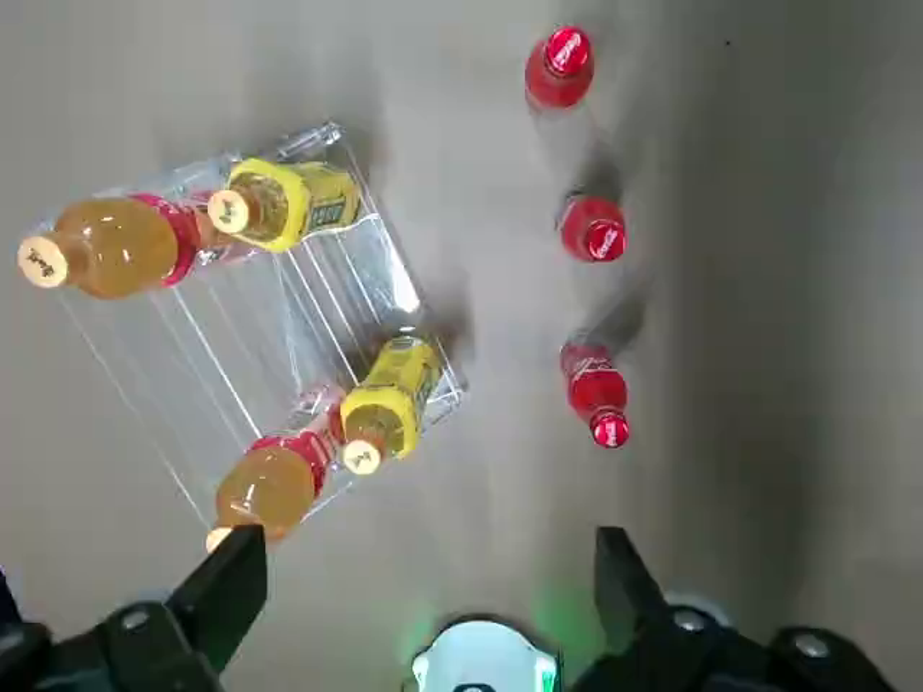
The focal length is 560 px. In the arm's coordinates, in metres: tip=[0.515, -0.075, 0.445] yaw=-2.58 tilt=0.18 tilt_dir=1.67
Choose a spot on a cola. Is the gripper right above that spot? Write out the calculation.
Cola: pixel (592, 229)
Going straight down, the gripper lands at: (497, 281)
Gap right in the image ~ 0.072 m
Gap up in the image ~ 0.065 m
Image right, in the arm's axes = (cos(yaw), sin(yaw)) = (cos(-2.58), sin(-2.58)) = (-0.846, -0.533)
Image up, in the arm's axes = (-sin(yaw), cos(yaw)) = (0.533, -0.846)
Move = gap right * image right + gap up * image up = 0.072 * (-0.846, -0.533) + 0.065 * (0.533, -0.846) = (-0.026, -0.093) m
Target = tip + move = (0.515, -0.075) + (-0.026, -0.093) = (0.489, -0.168) m
Distance to move = sqrt((-0.026)**2 + (-0.093)**2) = 0.097 m
Lined up (within 0.02 m)? 0.097 >= 0.02, so no
